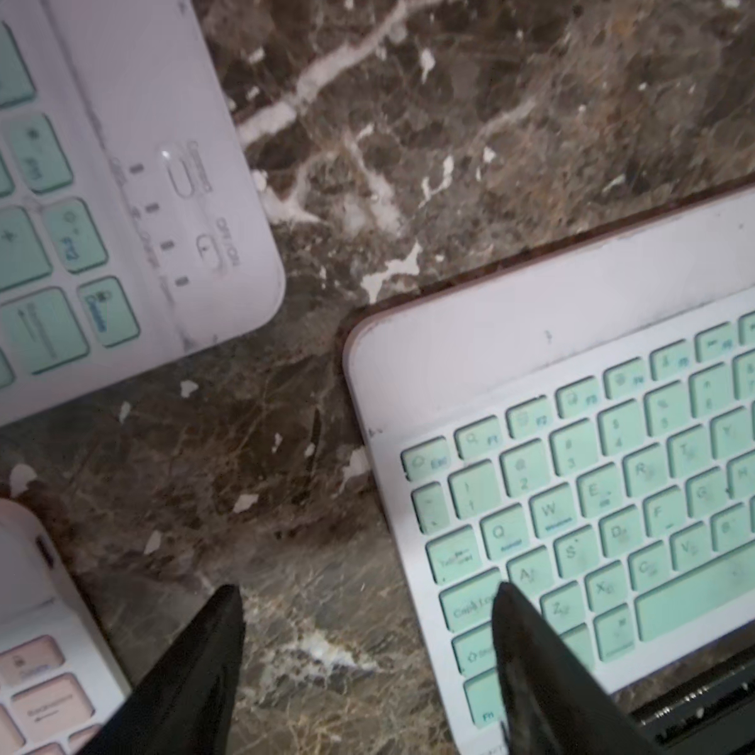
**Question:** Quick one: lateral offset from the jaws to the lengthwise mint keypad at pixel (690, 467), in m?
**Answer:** My estimate is 0.112 m to the right.

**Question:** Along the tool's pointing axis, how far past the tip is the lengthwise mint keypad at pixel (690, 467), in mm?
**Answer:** About 52 mm.

